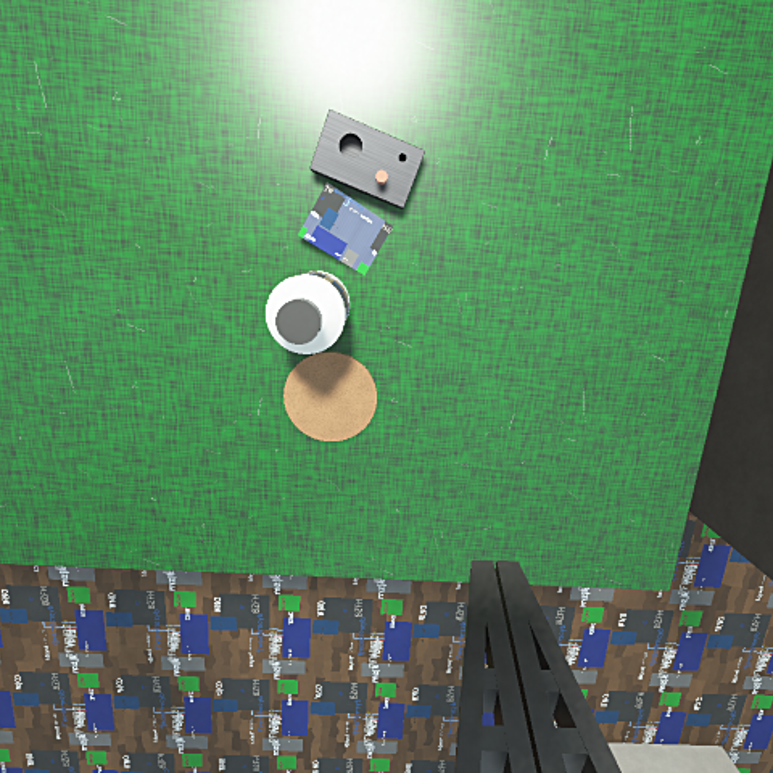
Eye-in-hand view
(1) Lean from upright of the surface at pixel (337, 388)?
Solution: Approximately 90°.
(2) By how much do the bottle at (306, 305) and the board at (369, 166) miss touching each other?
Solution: Approximately 72 mm.
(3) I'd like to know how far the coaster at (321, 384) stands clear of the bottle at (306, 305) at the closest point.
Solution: Approximately 14 mm.
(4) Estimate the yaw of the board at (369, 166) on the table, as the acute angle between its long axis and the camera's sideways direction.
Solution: Approximately 21°.
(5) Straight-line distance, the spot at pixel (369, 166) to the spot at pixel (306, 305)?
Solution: Approximately 146 mm.
